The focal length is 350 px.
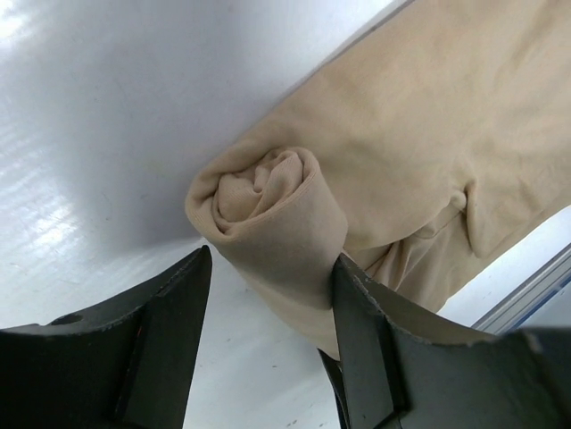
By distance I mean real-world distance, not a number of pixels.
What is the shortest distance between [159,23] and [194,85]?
0.89 inches

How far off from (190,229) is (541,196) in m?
0.252

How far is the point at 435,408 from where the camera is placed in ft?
0.178

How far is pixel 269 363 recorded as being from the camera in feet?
0.763

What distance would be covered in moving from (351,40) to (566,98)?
0.566 ft

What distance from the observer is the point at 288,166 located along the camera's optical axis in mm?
138

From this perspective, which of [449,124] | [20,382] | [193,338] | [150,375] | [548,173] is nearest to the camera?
[20,382]

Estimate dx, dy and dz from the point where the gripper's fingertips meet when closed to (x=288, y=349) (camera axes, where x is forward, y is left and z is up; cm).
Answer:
(8.5, -0.9, -7.2)

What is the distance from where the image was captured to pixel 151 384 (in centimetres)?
8.5

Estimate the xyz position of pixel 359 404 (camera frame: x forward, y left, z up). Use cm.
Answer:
(9.3, -2.0, -5.0)

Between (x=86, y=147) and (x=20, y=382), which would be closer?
(x=20, y=382)

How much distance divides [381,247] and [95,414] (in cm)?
17.8

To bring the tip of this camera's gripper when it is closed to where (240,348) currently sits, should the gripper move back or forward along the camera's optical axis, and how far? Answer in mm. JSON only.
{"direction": "forward", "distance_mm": 62}

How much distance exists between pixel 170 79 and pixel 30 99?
0.044m

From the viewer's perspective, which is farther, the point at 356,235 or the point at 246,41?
the point at 356,235

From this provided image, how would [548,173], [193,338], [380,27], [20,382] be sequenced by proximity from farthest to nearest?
[548,173] > [380,27] > [193,338] > [20,382]

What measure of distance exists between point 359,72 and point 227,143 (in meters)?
0.065

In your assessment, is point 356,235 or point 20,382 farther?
point 356,235

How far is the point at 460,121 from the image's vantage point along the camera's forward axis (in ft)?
0.613

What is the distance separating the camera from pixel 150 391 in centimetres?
8.4

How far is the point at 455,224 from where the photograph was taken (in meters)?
0.236

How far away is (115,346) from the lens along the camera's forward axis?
0.219 ft

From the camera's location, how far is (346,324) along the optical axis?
0.368 ft

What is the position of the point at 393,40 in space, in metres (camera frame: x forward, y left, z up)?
(0.151, -0.048, 0.076)

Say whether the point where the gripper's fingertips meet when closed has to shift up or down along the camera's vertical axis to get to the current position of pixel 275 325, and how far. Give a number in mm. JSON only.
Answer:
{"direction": "down", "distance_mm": 50}

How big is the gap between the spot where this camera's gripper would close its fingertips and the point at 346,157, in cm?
6.0

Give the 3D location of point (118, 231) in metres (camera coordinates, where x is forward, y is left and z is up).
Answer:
(0.142, 0.068, -0.006)
